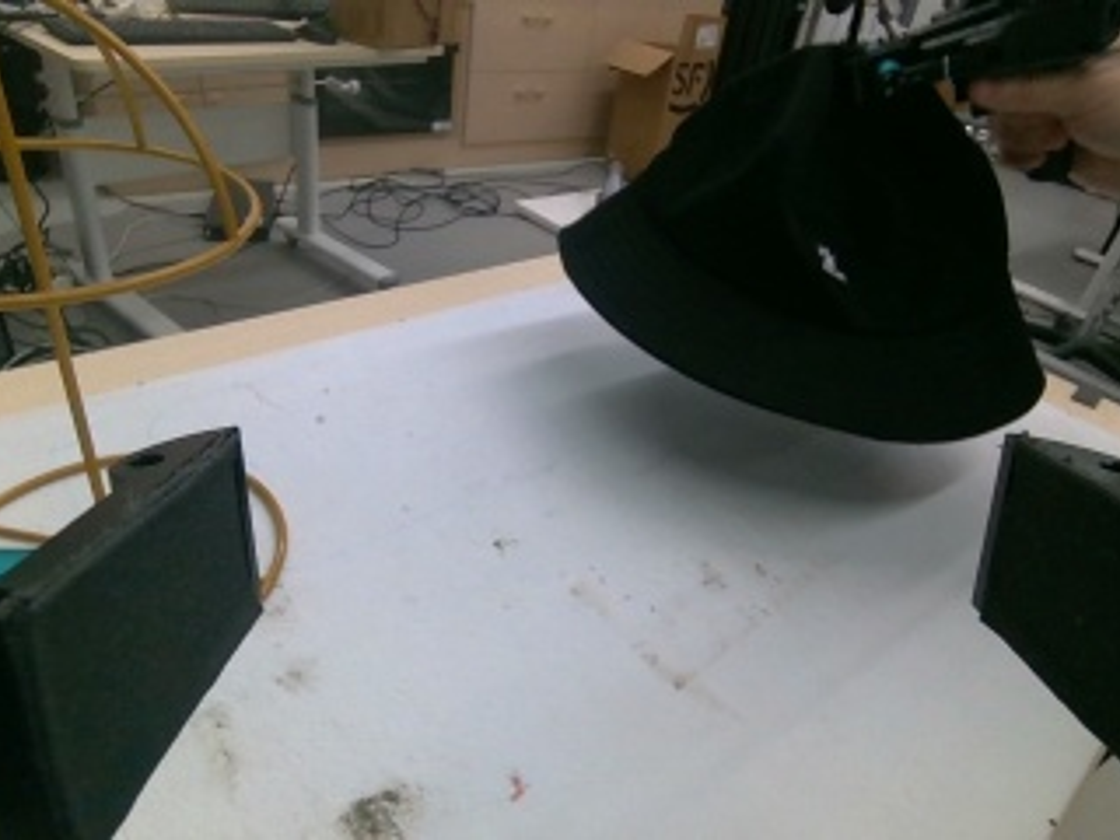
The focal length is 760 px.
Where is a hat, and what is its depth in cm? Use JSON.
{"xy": [789, 260], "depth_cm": 43.8}
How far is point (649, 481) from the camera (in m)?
0.478
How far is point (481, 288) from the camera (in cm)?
71.2
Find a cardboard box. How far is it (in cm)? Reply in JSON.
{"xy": [666, 71], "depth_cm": 288.4}
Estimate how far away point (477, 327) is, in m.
0.618
